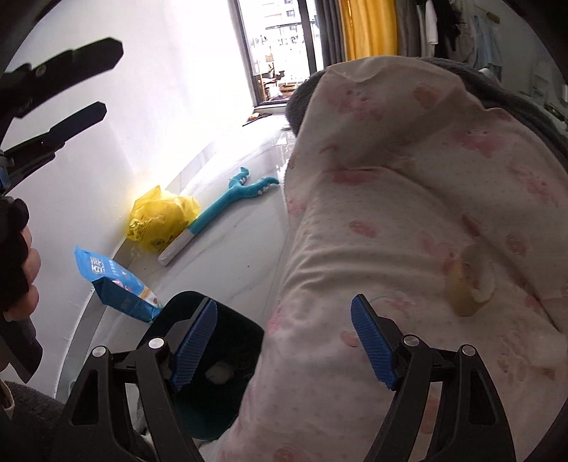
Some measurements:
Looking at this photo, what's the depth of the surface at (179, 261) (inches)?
About 31.6 inches.
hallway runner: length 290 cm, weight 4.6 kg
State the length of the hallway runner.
290 cm
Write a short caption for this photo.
A gripper with blue-tipped fingers reaches over a bed with pink floral bedding, beside a dark bin.
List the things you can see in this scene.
Bed with floral bedding, tape roll, dark bin, yellow plastic bag, turquoise-and-white tool, blue packet, hanging clothes, window, hand, gripper
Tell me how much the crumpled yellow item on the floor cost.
Can't tell from the photo
